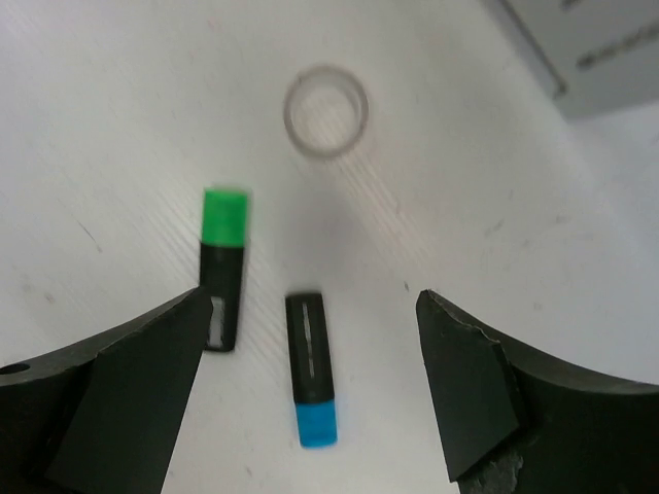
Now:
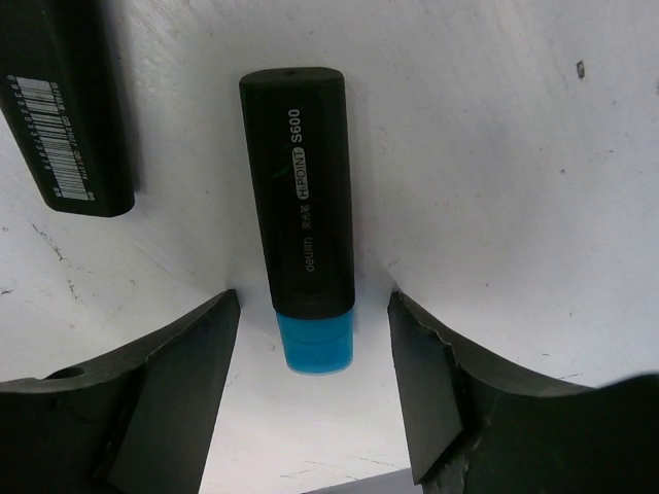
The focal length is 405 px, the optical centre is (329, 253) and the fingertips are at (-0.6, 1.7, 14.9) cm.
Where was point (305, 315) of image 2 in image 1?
[310, 401]
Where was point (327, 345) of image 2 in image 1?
[323, 423]
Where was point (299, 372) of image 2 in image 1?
[308, 448]
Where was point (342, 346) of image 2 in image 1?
[331, 424]
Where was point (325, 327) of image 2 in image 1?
[321, 410]
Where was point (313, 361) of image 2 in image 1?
[316, 436]
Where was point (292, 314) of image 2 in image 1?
[304, 401]
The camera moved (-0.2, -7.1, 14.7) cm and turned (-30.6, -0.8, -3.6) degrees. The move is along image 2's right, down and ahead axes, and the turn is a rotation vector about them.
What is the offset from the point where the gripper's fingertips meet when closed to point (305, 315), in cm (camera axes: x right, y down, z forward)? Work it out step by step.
Match in image 1: (310, 401)
Lens distortion: small
With the camera's turn undone = (310, 401) rotated by (30.6, 0.8, 3.6) degrees = (314, 177)
Parallax in y = 177 − 315 = -138 px
Pixels from centre = 177 − 253 = -76 px
Depth = (focal length × move down − pixels from centre × move ahead) ÷ parallax = (405 × (-7.1) − (-76) × 14.7) ÷ (-138) = (-2875.5 − (-1117.2)) ÷ (-138) = -1758.3 ÷ (-138) = 12.7 cm
Right of the camera = (x − centre x) × depth ÷ focal length = (305 − 329) × 12.7 ÷ 405 = -0.8 cm
Down from the camera = (y − centre y) × depth ÷ focal length = (315 − 253) × 12.7 ÷ 405 = 1.9 cm
From the fingertips = (right, down, depth) − fingertips = (-0.8, 1.9, 12.7) − (-0.6, 1.7, 14.9) = (-0.2, 0.2, -2.2) cm
Between the fingers? maybe
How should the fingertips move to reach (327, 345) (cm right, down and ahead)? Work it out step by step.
Match in image 1: (323, 423)
Lens distortion: small
With the camera's turn undone = (323, 423) rotated by (30.6, 0.8, 3.6) degrees = (326, 197)
Parallax in y = 197 − 345 = -148 px
Pixels from centre = 197 − 253 = -56 px
Depth = (focal length × move down − pixels from centre × move ahead) ÷ parallax = (405 × (-7.1) − (-56) × 14.7) ÷ (-148) = (-2875.5 − (-823.2)) ÷ (-148) = -2052.3 ÷ (-148) = 13.9 cm
Right of the camera = (x − centre x) × depth ÷ focal length = (327 − 329) × 13.9 ÷ 405 = -0.1 cm
Down from the camera = (y − centre y) × depth ÷ focal length = (345 − 253) × 13.9 ÷ 405 = 3.2 cm
From the fingertips = (right, down, depth) − fingertips = (-0.1, 3.2, 13.9) − (-0.6, 1.7, 14.9) = (0.5, 1.5, -1.0) cm
Between the fingers? yes
